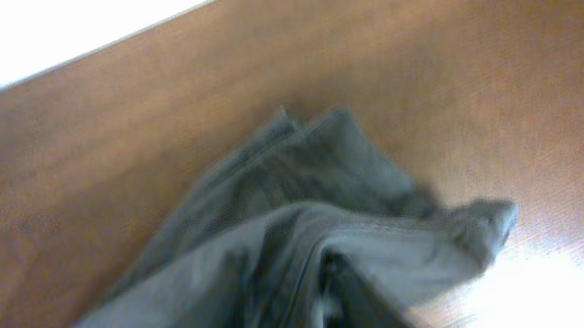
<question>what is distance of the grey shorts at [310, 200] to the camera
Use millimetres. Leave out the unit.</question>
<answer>257</answer>
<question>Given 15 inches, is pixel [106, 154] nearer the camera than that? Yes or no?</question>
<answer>yes</answer>
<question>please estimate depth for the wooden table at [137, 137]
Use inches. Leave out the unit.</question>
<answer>11.5</answer>
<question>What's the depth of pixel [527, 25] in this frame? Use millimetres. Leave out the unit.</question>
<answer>310</answer>
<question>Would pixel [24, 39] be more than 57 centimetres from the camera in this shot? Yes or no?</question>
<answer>no</answer>
